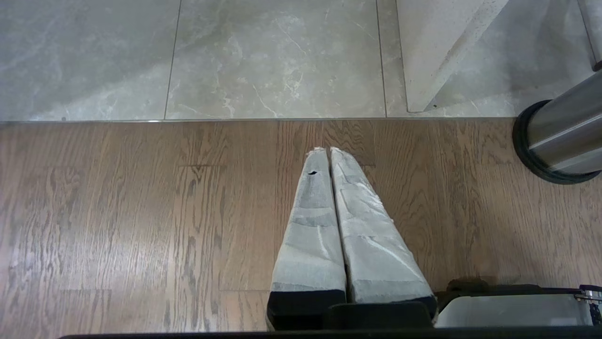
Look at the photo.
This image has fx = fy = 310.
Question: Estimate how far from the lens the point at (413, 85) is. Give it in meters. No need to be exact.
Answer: 0.80 m

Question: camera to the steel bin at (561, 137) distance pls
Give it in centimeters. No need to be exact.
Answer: 68 cm

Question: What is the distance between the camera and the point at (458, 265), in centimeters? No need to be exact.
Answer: 74 cm

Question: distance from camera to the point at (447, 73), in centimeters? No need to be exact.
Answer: 65 cm

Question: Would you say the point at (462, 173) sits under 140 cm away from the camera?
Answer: yes

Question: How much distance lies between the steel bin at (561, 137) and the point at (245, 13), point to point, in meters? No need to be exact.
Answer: 0.90 m

